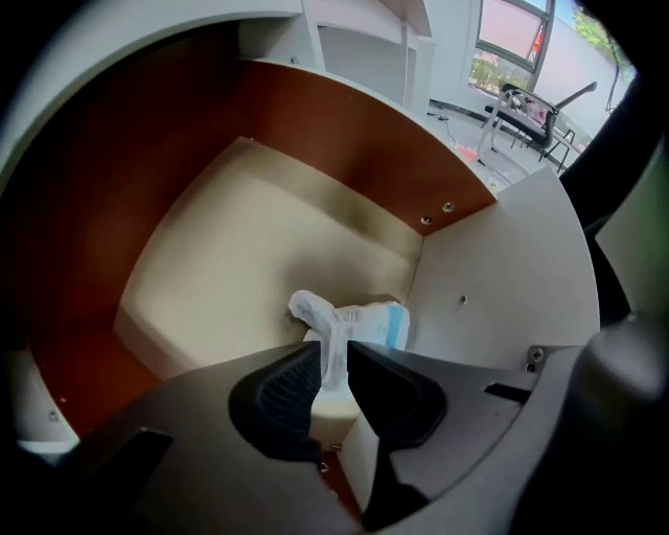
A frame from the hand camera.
- In the actual world, the spot at (202, 336) is how far from the spot at (309, 172)? No need to be exact.
- I get 0.20 m.
- Depth comparison between the spot at (397, 278) and the spot at (424, 326): which is farther?
- The spot at (397, 278) is the more distant one.
- How far does the crumpled white-and-blue wrapper lie from the point of view of this shot? No need to be exact. If it isn't there, say 'NOT_FOUND'.
- About 0.13 m.
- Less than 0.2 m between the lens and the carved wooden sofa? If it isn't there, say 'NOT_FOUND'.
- NOT_FOUND
